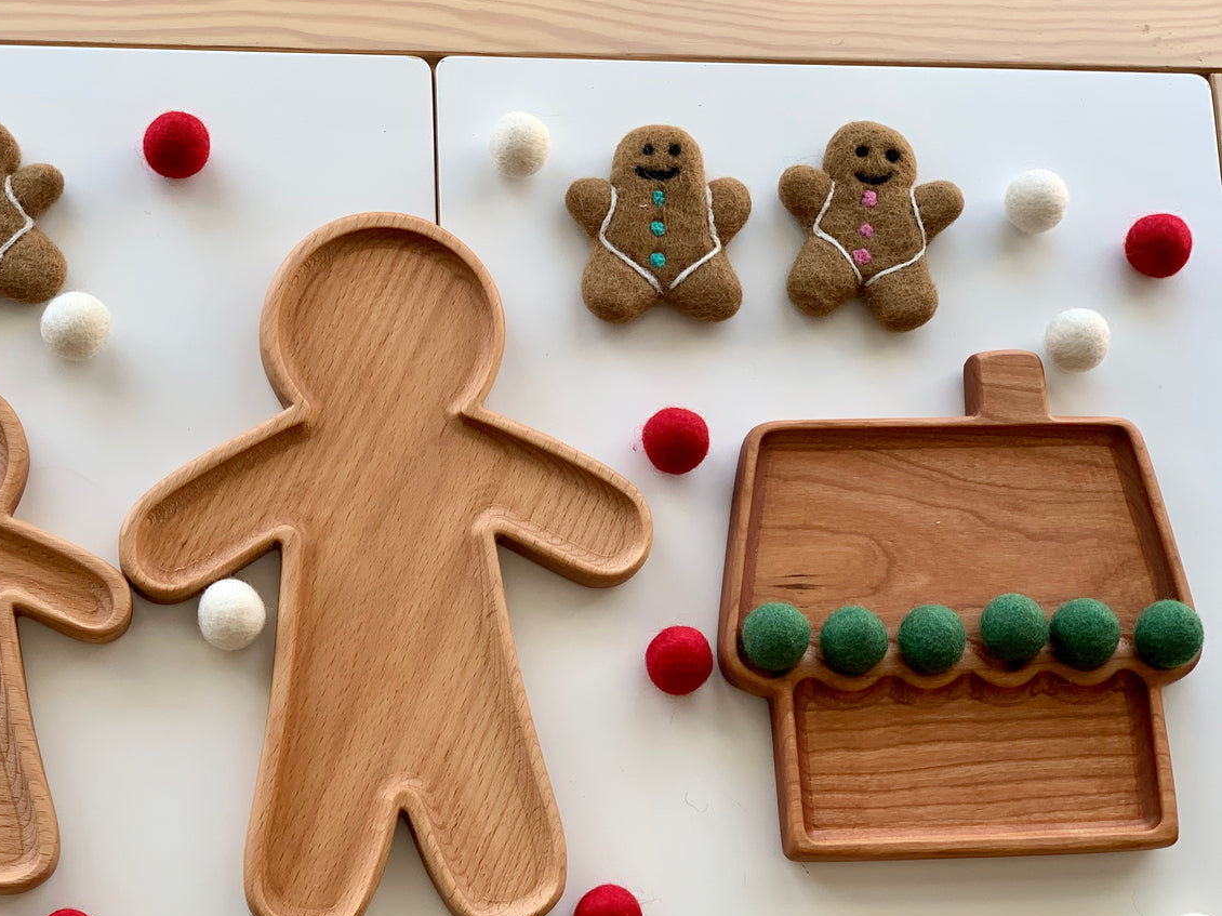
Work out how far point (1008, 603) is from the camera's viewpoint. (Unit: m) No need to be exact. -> About 0.65m.
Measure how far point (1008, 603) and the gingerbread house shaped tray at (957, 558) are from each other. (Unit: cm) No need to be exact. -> ~3cm
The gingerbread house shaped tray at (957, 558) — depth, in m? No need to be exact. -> Looks like 0.67m.
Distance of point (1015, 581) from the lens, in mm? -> Estimated at 668mm.
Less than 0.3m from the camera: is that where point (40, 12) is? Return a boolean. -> false
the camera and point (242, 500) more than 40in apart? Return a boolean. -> false
